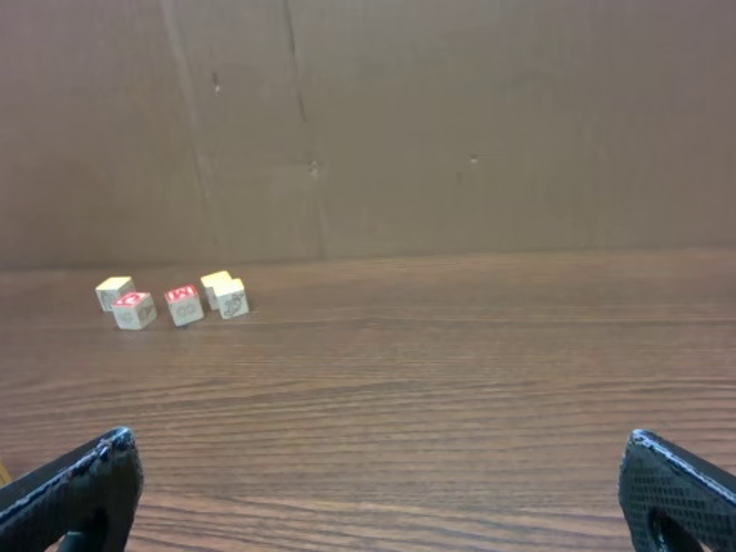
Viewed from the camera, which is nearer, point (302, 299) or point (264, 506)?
point (264, 506)

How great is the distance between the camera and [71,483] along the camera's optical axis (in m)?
0.075

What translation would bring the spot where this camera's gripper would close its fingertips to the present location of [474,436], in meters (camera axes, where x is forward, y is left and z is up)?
(0.249, -0.073, -0.077)

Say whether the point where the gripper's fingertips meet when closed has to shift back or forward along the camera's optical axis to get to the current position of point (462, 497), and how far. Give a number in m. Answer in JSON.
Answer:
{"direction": "forward", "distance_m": 0.206}

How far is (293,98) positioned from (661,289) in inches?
17.49

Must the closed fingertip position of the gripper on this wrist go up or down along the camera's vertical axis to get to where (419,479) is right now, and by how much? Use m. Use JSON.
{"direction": "down", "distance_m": 0.096}

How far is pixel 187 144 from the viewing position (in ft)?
2.025

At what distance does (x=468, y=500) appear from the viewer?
299 millimetres

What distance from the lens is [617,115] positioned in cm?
52.0

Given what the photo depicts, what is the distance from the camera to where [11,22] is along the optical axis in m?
0.587

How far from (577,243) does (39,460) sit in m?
0.567

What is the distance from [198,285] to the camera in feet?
2.044

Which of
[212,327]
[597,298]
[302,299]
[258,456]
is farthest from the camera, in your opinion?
[302,299]

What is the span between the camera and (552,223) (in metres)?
0.581

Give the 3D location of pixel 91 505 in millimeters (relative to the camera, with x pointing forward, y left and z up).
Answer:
(81, 45, -37)

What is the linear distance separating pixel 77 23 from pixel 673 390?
708 mm

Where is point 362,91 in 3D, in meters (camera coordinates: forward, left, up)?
(0.555, 0.006, 0.207)

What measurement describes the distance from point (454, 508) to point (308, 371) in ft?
0.602

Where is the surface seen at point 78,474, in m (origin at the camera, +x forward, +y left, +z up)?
(0.077, 0.045, -0.031)

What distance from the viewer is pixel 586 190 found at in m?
0.559

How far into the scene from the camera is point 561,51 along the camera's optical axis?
503mm

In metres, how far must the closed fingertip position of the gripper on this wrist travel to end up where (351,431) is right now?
0.280

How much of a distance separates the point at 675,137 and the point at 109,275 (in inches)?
28.43

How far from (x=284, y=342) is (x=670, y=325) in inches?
13.88

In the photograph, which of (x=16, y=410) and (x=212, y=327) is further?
(x=212, y=327)

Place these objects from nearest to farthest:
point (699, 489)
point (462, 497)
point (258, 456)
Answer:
point (699, 489), point (462, 497), point (258, 456)

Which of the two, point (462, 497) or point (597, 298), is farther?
point (597, 298)
